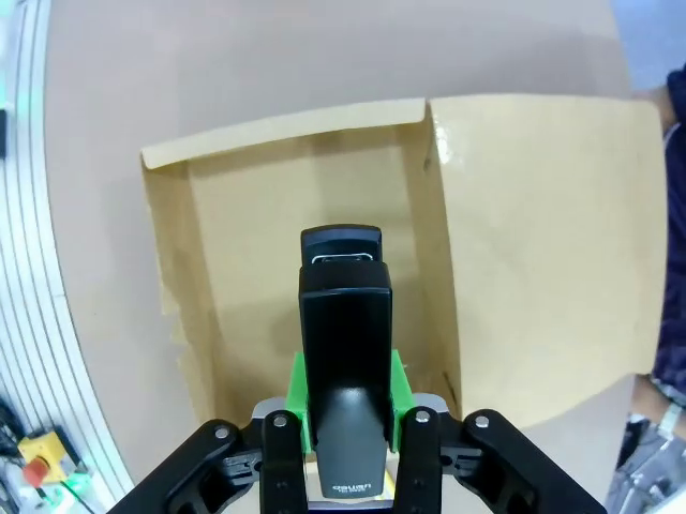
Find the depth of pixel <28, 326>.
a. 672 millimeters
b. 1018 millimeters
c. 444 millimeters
c.
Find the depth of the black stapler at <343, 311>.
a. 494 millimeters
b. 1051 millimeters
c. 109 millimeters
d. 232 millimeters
c.
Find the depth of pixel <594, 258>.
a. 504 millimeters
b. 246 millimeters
b.
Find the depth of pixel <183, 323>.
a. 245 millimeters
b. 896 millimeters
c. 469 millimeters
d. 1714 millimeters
a.
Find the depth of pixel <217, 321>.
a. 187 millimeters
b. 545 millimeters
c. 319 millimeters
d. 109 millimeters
c.
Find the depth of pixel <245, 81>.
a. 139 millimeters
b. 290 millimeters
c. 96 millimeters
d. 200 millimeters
b.
